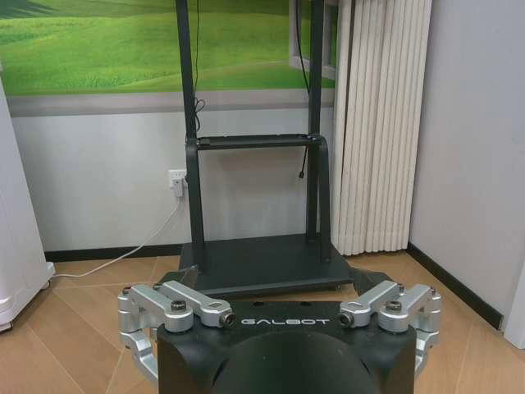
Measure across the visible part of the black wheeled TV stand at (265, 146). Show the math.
Real span: about 55.1 cm
Opposite edges: (186, 148), (327, 146)
Span in the image = sqrt((327 - 186)^2 + (148 - 146)^2) = 141 px
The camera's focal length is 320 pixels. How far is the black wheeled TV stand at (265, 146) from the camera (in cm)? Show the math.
Depth = focal length * real span / span in the image = 320 * 55.1 / 141 = 125.0 cm
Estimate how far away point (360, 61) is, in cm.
128.6
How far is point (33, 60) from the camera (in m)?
1.28
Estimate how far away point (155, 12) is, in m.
1.28
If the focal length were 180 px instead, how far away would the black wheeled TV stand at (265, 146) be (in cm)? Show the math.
Depth = focal length * real span / span in the image = 180 * 55.1 / 141 = 70.3 cm
